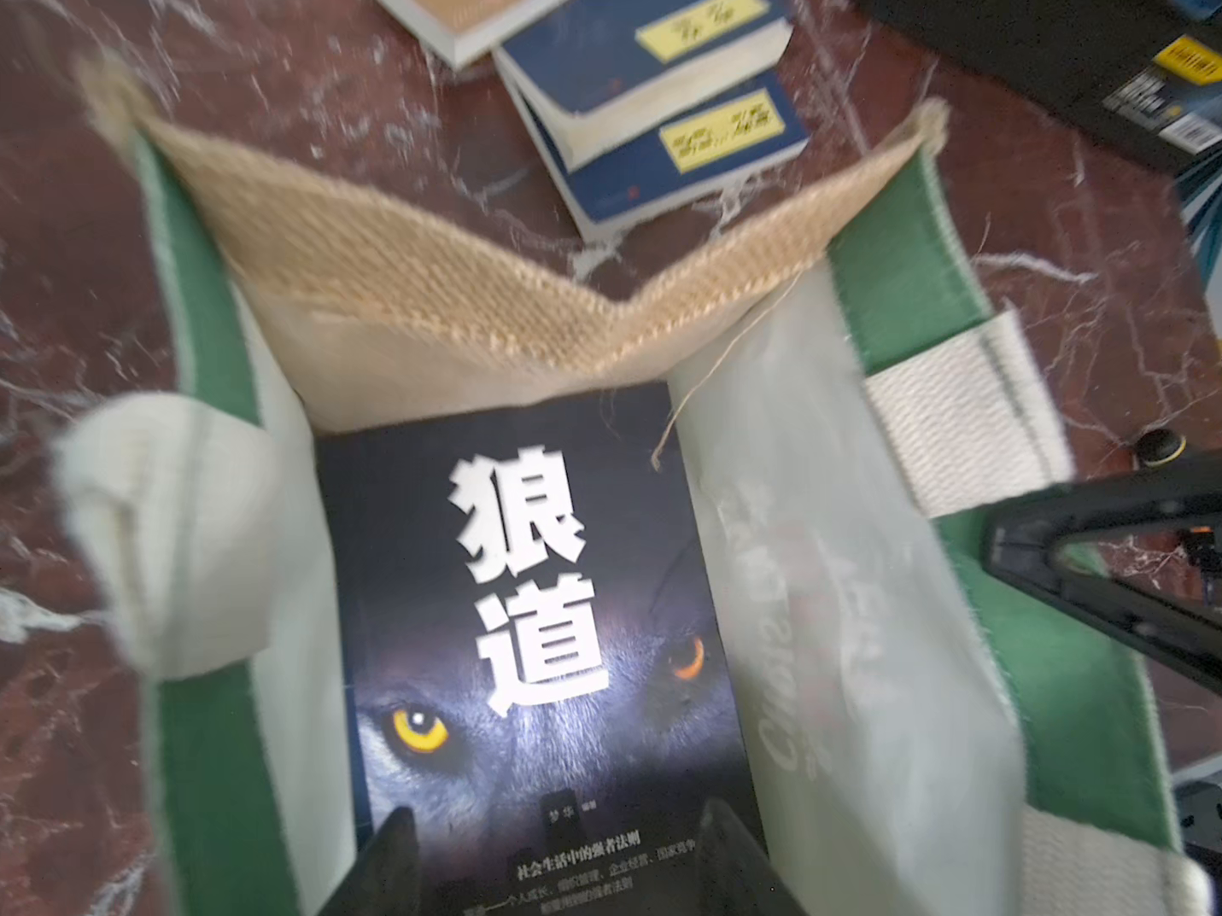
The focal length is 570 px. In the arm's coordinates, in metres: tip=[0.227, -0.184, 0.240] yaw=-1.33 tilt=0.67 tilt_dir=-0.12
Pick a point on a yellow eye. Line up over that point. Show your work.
Yellow eye: at (418, 726)
Going straight down, the gripper lands at: (465, 697)
Gap right in the picture ≈ -0.017 m
Gap up in the picture ≈ -0.010 m
Picture right, in the arm's axes = (cos(yaw), sin(yaw)) = (cos(-1.33), sin(-1.33)) = (0.238, -0.971)
Picture up, in the arm's axes = (-sin(yaw), cos(yaw)) = (0.971, 0.238)
Move = gap right * picture right + gap up * picture up = -0.017 * (0.238, -0.971) + (-0.010) * (0.971, 0.238) = (-0.014, 0.014) m
Target = tip + move = (0.227, -0.184) + (-0.014, 0.014) = (0.213, -0.170) m
Length of the move = sqrt((-0.014)^2 + 0.014^2) = 0.01980 m
Lined up before moving (within 0.02 m)? 0.01980 < 0.02, so yes
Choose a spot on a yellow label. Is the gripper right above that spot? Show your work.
Yellow label: at (743, 122)
Going straight down, the gripper lands at: (465, 697)
Gap right in the picture ≈ 0.189 m
Gap up in the picture ≈ 0.335 m
Picture right, in the arm's axes = (cos(yaw), sin(yaw)) = (cos(-1.33), sin(-1.33)) = (0.238, -0.971)
Picture up, in the arm's axes = (-sin(yaw), cos(yaw)) = (0.971, 0.238)
Move = gap right * picture right + gap up * picture up = 0.189 * (0.238, -0.971) + 0.335 * (0.971, 0.238) = (0.370, -0.104) m
Target = tip + move = (0.227, -0.184) + (0.370, -0.104) = (0.597, -0.288) m
Length of the move = sqrt(0.370^2 + (-0.104)^2) = 0.384 m
Lined up (within 0.02 m)? 0.384 >= 0.02, so no
